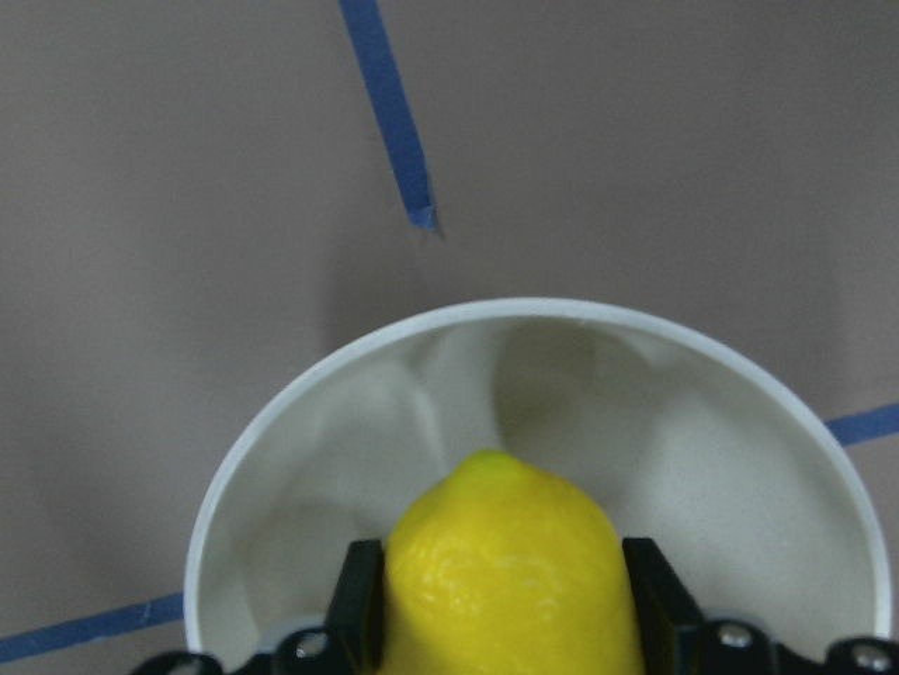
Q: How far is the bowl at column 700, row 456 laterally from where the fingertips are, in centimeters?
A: right: 6.2 centimeters
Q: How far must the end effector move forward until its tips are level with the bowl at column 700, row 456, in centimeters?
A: 3.8 centimeters
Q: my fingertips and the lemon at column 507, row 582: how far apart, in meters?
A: 0.038 meters
